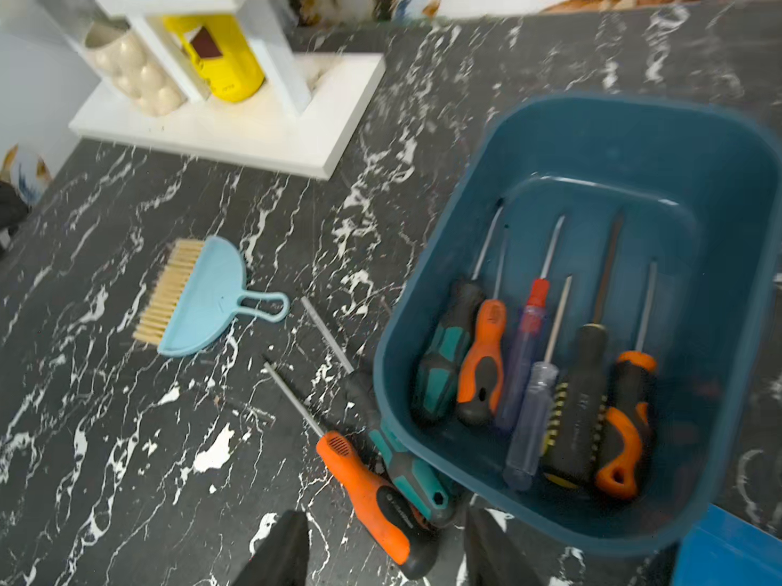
The remaining forward travel before the fingers are even with the blue dustpan seen at (208, 307) is 25 centimeters.
In the left-right direction, the blue dustpan seen at (208, 307) is displaced from the claw by 18 centimeters to the left.
The orange-handled screwdriver seen at (396, 525) sits 13 centimeters from the gripper's fingertips.
